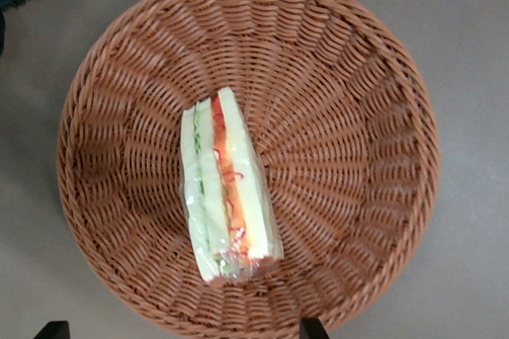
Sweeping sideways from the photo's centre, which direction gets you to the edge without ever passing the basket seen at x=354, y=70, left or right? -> left
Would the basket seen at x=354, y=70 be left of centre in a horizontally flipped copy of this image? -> yes
